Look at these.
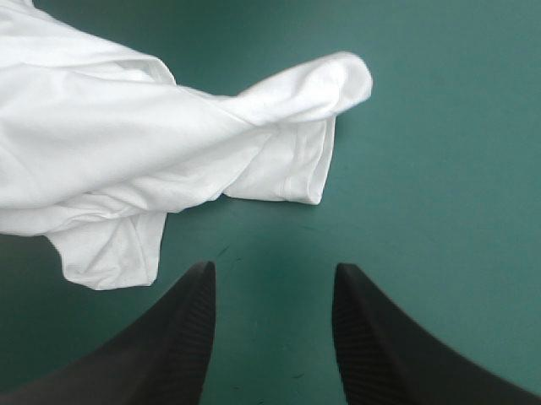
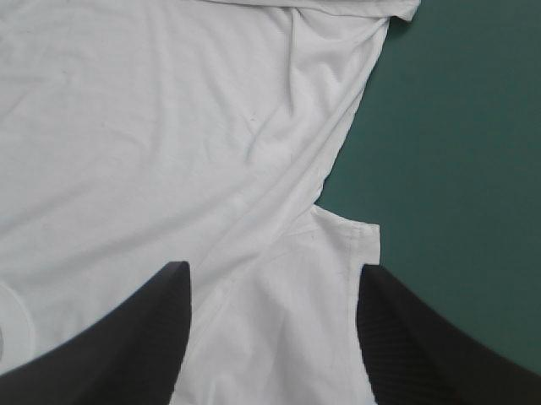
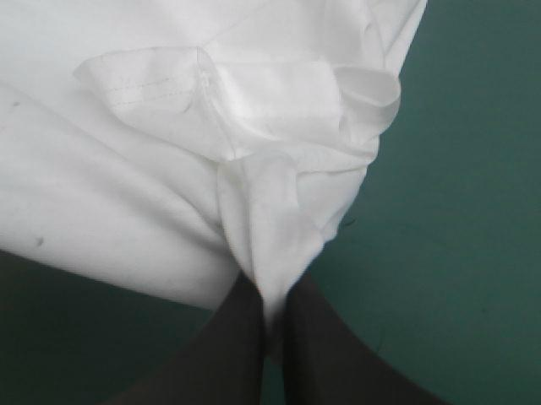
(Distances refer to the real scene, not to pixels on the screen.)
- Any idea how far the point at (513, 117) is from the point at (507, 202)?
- Roughly 4.8 cm
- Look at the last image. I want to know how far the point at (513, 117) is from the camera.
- Roughly 23.6 cm
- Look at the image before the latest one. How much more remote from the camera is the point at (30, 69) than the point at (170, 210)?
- Roughly 6.6 cm
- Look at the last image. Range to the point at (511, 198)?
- Roughly 23.2 cm
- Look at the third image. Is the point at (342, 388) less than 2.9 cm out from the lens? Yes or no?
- No
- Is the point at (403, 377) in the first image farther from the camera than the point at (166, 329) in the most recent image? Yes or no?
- No
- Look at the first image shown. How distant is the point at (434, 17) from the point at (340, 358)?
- Roughly 31.8 cm
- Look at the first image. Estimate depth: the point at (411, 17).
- Roughly 34.4 cm
